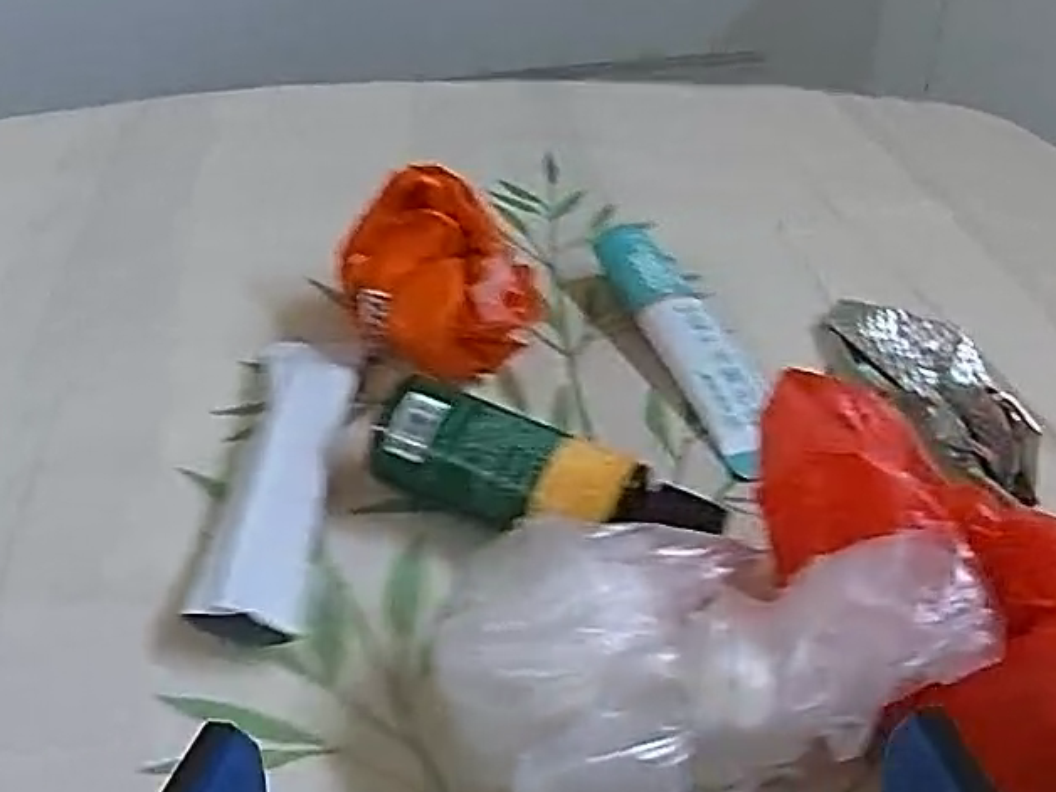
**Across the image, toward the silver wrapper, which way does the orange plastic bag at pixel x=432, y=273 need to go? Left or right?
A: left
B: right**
B

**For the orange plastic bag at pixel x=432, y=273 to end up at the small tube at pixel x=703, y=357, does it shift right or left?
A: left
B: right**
B

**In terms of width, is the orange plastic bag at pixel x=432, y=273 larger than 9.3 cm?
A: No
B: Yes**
A

